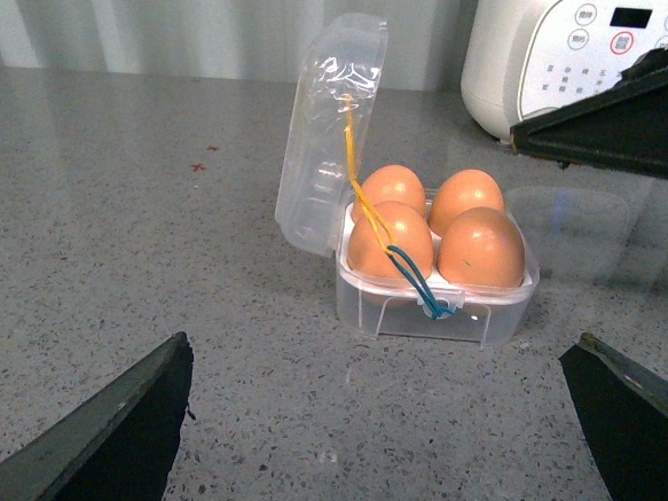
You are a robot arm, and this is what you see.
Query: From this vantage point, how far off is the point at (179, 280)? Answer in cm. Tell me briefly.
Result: The point at (179, 280) lies at roughly 26.4 cm from the camera.
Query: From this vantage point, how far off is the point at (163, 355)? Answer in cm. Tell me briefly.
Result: Along the camera's viewing axis, the point at (163, 355) is 8.9 cm out.
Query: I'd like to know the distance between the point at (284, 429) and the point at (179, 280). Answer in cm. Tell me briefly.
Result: The point at (179, 280) lies at a distance from the point at (284, 429) of about 11.9 cm.
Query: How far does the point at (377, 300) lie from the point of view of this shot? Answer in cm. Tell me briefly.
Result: The depth of the point at (377, 300) is 21.7 cm.
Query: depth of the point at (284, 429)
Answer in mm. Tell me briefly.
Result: Measured from the camera, the point at (284, 429) is 185 mm away.
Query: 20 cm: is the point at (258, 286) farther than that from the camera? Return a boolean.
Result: true
